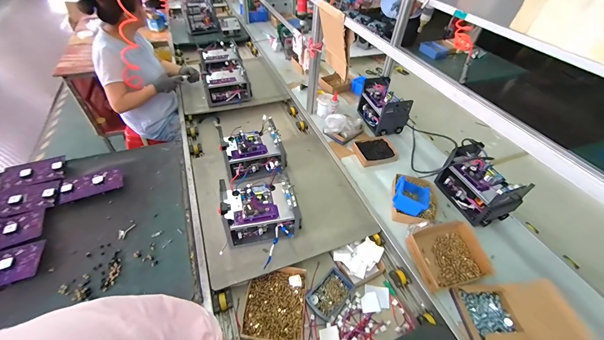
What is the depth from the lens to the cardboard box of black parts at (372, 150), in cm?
123.5
